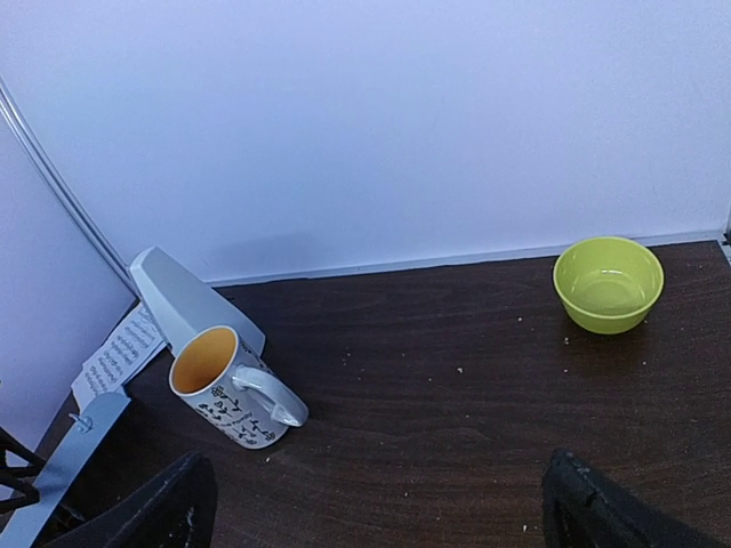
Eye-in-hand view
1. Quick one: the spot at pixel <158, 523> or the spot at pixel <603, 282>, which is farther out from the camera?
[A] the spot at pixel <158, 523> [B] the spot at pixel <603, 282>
[B] the spot at pixel <603, 282>
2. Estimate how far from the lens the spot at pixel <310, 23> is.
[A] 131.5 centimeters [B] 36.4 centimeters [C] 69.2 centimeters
[B] 36.4 centimeters
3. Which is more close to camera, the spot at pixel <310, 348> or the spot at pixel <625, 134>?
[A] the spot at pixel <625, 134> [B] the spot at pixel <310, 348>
[A] the spot at pixel <625, 134>
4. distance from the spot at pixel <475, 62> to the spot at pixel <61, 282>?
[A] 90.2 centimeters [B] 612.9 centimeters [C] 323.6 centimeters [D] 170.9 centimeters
[A] 90.2 centimeters
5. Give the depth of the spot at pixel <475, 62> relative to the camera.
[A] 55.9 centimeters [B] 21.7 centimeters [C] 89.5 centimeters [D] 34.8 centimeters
[D] 34.8 centimeters
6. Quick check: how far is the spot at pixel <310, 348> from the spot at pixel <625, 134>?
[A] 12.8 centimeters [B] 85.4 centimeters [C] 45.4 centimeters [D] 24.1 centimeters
[C] 45.4 centimeters
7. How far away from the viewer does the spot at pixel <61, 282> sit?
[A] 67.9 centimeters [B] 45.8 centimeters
[A] 67.9 centimeters
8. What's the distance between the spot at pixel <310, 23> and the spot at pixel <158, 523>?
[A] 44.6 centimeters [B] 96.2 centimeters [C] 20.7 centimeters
[A] 44.6 centimeters
